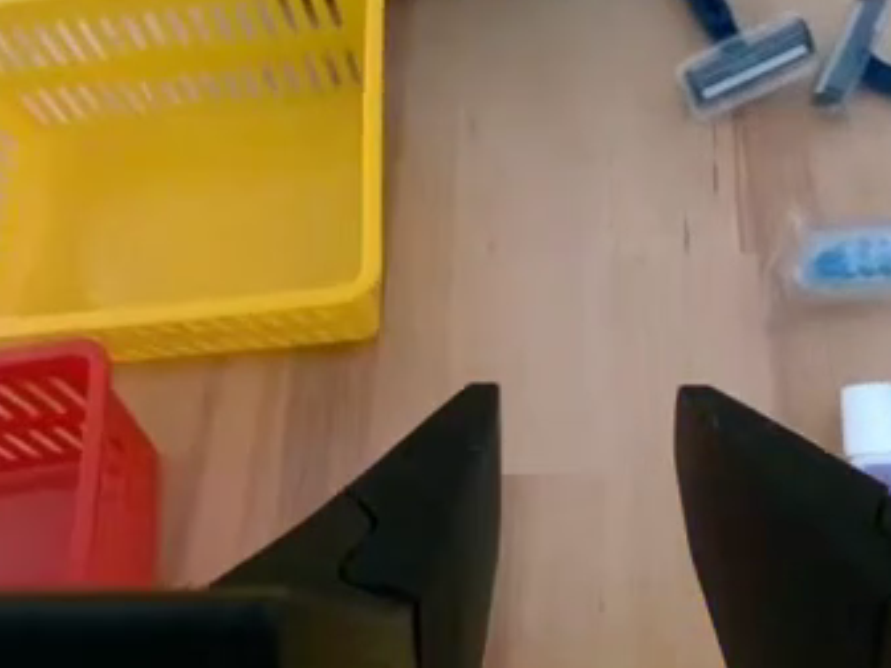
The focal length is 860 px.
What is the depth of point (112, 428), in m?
0.203
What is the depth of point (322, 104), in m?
0.292
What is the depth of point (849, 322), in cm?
24.5
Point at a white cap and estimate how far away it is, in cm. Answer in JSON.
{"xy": [873, 401], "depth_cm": 21.3}
